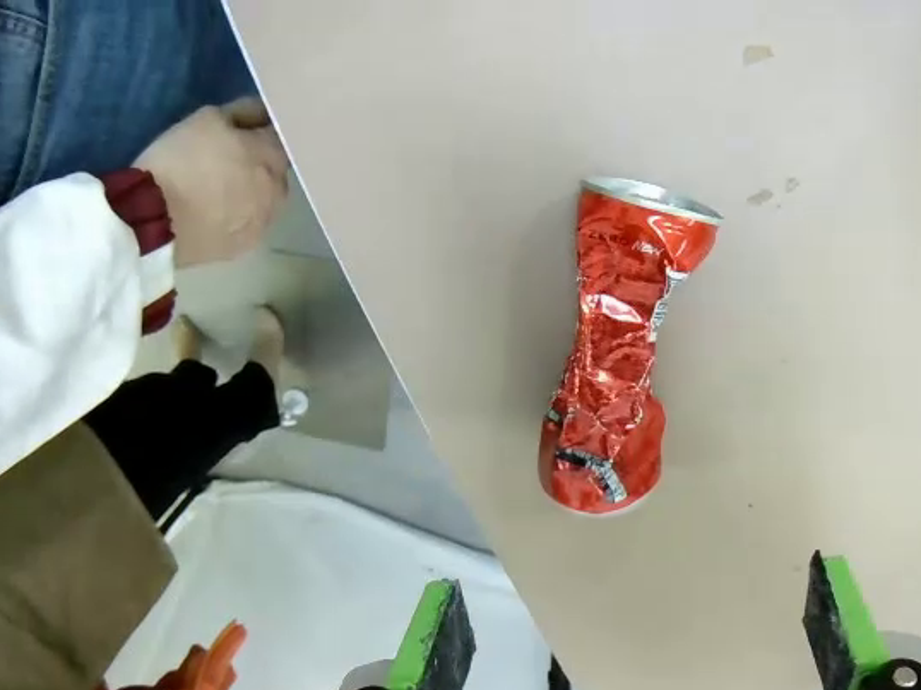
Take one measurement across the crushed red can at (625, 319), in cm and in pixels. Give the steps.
Physical size: about 12.6 cm
Endpoints: (583, 510), (655, 187)
Size in the image = sqrt((655 - 583)^2 + (510 - 187)^2) = 331 px
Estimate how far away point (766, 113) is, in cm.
21.1
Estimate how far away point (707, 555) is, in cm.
30.3
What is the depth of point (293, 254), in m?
1.13
